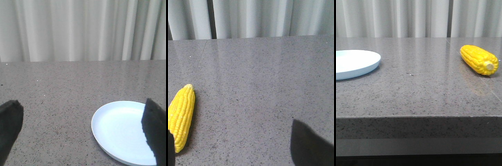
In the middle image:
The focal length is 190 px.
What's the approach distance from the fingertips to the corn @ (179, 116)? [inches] ~8.2 inches
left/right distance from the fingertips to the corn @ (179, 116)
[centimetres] 9.5 centimetres left
